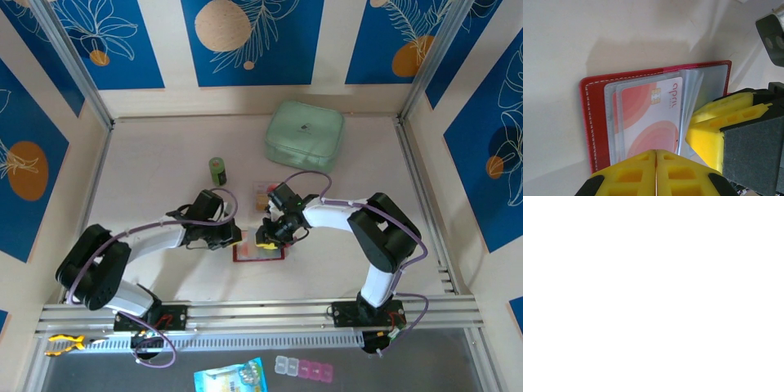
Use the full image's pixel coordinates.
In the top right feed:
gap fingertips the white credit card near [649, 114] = 32 mm
